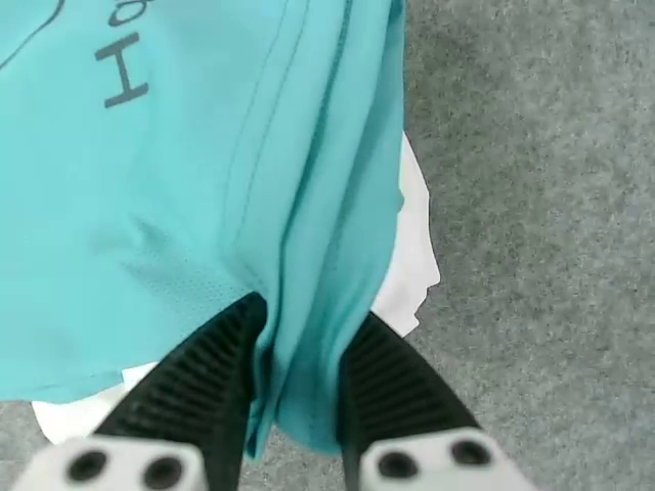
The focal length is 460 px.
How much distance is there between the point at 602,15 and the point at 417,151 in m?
0.10

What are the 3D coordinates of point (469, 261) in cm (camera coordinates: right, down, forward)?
(6.3, 0.7, 21.7)

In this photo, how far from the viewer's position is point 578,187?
0.707 feet

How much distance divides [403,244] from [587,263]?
0.09 m

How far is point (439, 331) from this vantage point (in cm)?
21.9

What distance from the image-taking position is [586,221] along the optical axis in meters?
0.22

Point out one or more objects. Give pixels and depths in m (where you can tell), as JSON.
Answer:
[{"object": "teal shirt", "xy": [184, 183]}, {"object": "white shirt", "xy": [409, 277], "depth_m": 0.206}]

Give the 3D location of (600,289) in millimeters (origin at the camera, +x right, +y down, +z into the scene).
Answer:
(126, 21, 222)

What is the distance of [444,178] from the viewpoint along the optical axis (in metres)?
0.21

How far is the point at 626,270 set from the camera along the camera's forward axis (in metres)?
0.22

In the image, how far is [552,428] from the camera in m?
0.23

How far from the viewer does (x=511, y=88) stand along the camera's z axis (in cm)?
20.8

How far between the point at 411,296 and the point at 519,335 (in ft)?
0.19

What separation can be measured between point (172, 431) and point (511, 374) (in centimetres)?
18.2

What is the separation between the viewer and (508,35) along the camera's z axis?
20.5cm
